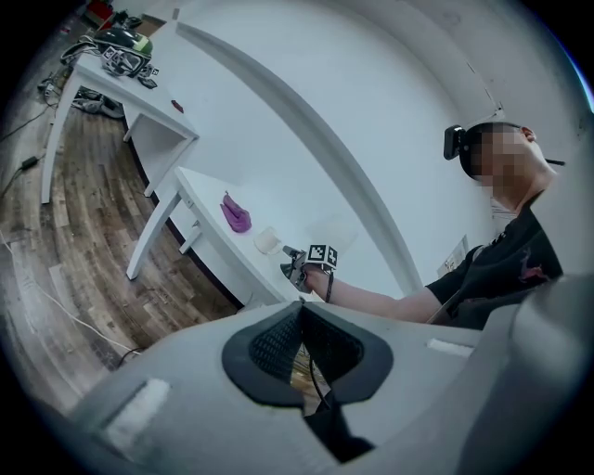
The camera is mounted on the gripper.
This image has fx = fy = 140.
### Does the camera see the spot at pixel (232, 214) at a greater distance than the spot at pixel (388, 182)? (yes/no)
No.

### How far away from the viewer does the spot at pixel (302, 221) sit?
~1.001 m.

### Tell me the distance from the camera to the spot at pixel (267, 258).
~0.574 m.

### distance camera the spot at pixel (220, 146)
~0.873 m.

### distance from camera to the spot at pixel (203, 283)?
~0.973 m.

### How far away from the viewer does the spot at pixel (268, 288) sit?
~0.448 m.

